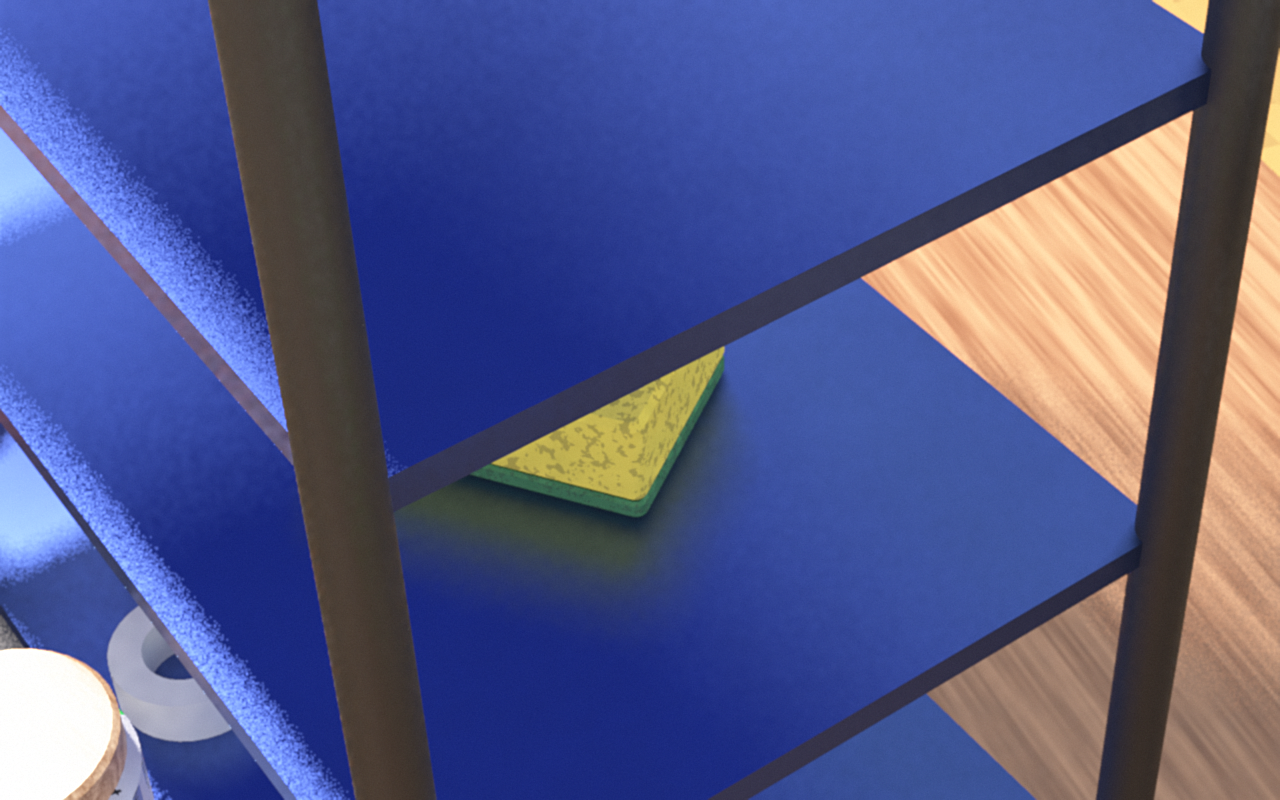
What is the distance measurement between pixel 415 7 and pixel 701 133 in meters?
0.090

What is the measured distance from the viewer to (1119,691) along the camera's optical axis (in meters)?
0.752

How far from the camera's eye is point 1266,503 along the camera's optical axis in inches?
37.64

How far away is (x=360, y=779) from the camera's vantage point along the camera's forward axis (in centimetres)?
55.1

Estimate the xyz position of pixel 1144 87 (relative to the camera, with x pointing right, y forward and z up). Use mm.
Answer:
(119, 591, 74)

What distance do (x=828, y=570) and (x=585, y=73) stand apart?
0.572ft

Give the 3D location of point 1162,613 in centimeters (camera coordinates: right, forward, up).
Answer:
(15.1, 72.1, -6.2)

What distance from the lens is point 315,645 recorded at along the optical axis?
69.0 cm

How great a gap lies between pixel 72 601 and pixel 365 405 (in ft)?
1.587

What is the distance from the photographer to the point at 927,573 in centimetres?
70.1

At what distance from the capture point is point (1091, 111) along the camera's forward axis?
0.585m

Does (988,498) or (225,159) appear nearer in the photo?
(225,159)

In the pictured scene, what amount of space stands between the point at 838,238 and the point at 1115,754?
279 millimetres

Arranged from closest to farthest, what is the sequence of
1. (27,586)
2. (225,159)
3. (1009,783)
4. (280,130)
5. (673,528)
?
(280,130) < (225,159) < (673,528) < (1009,783) < (27,586)

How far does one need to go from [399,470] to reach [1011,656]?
0.446 metres

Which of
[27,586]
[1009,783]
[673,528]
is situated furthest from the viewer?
[27,586]

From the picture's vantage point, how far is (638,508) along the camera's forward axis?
0.718 metres

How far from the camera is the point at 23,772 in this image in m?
0.711

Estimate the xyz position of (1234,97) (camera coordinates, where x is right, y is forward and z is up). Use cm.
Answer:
(14.2, 59.6, 7.2)

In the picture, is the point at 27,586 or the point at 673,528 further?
the point at 27,586

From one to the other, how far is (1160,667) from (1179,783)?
0.137 meters

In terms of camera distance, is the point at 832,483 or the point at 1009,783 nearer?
the point at 832,483

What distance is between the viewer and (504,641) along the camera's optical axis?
2.258 feet
